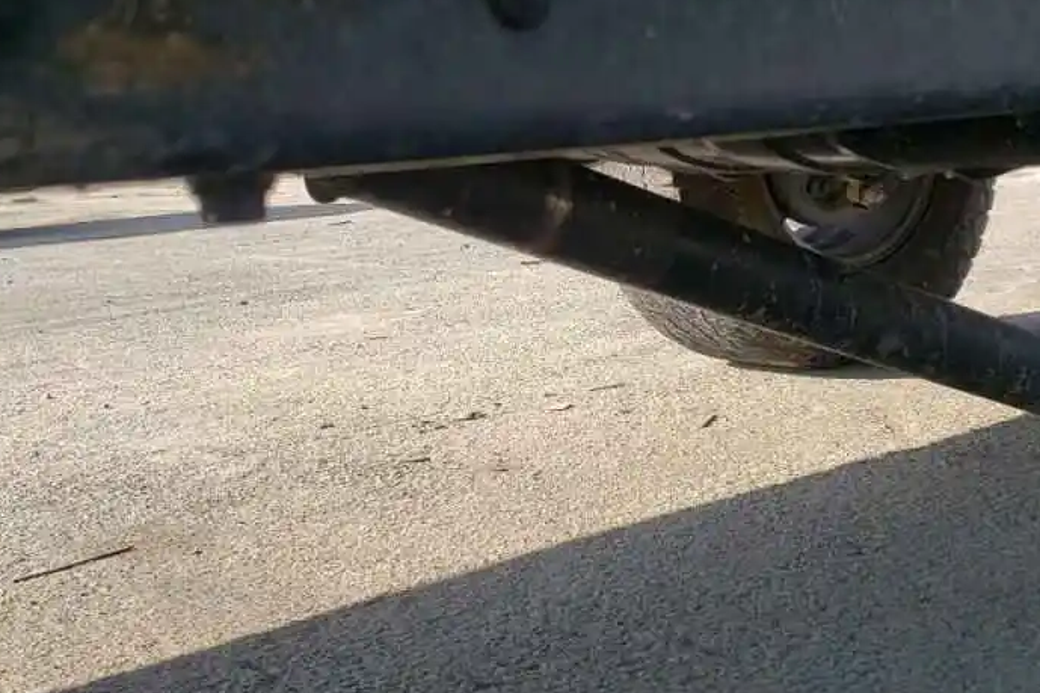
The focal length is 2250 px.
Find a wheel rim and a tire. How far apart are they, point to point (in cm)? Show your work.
Wheel rim: pixel (849, 215), depth ≈ 472.9 cm
Tire: pixel (897, 255), depth ≈ 480.7 cm
Offset in the image plane ≈ 13.8 cm
Depth offset = 480.7 − 472.9 = 7.8 cm
Straight-line distance = √(offset in the image plane² + depth offset²) = √(13.8² + 7.8²) = 15.9 cm
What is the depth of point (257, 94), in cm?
226.0
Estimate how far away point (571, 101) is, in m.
2.385
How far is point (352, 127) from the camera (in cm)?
229.8
